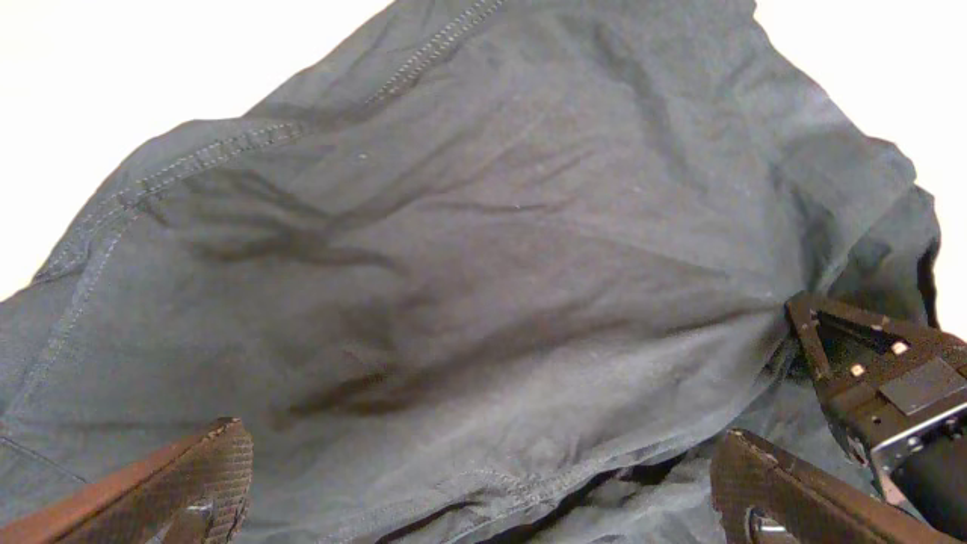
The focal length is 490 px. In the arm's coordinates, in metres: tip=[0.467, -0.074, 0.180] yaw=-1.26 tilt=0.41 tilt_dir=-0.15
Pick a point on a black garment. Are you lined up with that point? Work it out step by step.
Black garment: at (451, 266)
Where the gripper would land: (421, 304)
Gap right in the picture ≈ 0.016 m
Gap up in the picture ≈ 0.021 m
Picture right, in the arm's axes = (cos(yaw), sin(yaw)) = (cos(-1.26), sin(-1.26)) = (0.306, -0.952)
Picture up, in the arm's axes = (-sin(yaw), cos(yaw)) = (0.952, 0.306)
Move = gap right × picture right + gap up × picture up = 0.016 × (0.306, -0.952) + 0.021 × (0.952, 0.306) = (0.025, -0.009) m
New position = tip + move = (0.467, -0.074) + (0.025, -0.009) = (0.492, -0.083) m
Distance to move = √(0.025² + (-0.009)²) = 0.027 m
Lined up (within 0.02 m)? 0.027 ≥ 0.02, so no
